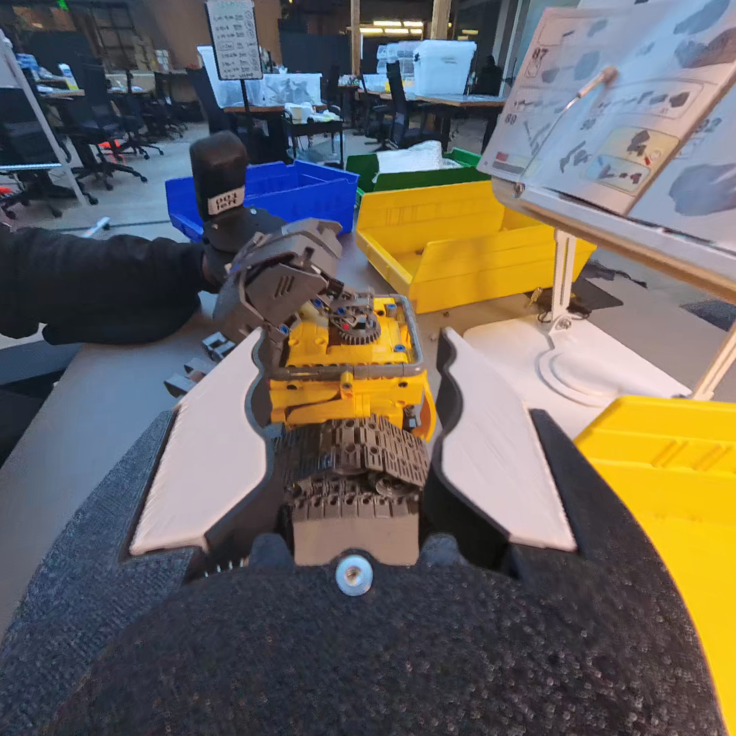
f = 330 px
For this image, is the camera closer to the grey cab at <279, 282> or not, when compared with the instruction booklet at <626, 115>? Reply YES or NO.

YES

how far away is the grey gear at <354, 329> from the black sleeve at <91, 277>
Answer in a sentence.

Measured in 3D, the distance from the black sleeve at <91, 277> to the grey gear at <354, 329> is 36.7 cm.

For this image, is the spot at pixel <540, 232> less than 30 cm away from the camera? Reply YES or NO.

NO

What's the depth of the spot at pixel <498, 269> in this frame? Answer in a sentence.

From where the picture was taken, the spot at pixel <498, 269> is about 42.9 cm away.

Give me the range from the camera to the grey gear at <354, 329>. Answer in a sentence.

The estimated depth of the grey gear at <354, 329> from the camera is 19.6 cm.

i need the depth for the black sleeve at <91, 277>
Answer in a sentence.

Along the camera's viewing axis, the black sleeve at <91, 277> is 37.1 cm out.

